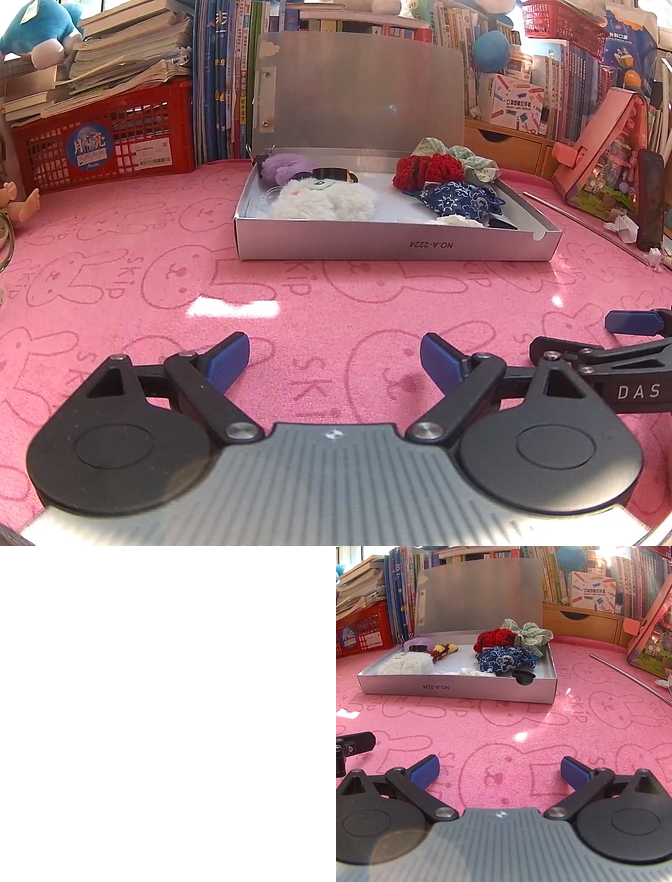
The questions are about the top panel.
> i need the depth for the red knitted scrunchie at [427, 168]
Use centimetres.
33.8 centimetres
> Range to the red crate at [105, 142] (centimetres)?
36.4 centimetres
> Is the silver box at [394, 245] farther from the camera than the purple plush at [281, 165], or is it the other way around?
The purple plush
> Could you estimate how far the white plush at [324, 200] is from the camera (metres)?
0.243 metres
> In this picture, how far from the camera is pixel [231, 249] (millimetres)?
246 millimetres
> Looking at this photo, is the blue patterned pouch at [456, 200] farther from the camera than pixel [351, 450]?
Yes
